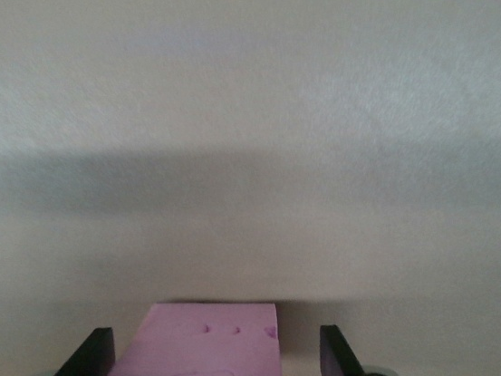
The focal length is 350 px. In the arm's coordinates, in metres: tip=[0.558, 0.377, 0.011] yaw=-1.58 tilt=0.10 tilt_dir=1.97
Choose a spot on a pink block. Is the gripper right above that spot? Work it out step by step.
Pink block: at (198, 365)
Spot straight below the gripper: (218, 331)
Gap right in the picture ≈ -0.002 m
Gap up in the picture ≈ 0.006 m (as if seen from straight overhead; perspective puts the point's pixel below the landing spot)
Picture right, in the arm's axes = (cos(yaw), sin(yaw)) = (cos(-1.58), sin(-1.58)) = (-0.009, -1.000)
Picture up, in the arm's axes = (-sin(yaw), cos(yaw)) = (1.000, -0.009)
Move = gap right × picture right + gap up × picture up = -0.002 × (-0.009, -1.000) + 0.006 × (1.000, -0.009) = (0.006, 0.002) m
New position = tip + move = (0.558, 0.377) + (0.006, 0.002) = (0.564, 0.379) m
Distance to move = √(0.006² + 0.002²) = 0.006 m
Lined up (within 0.02 m)? 0.006 < 0.02, so yes
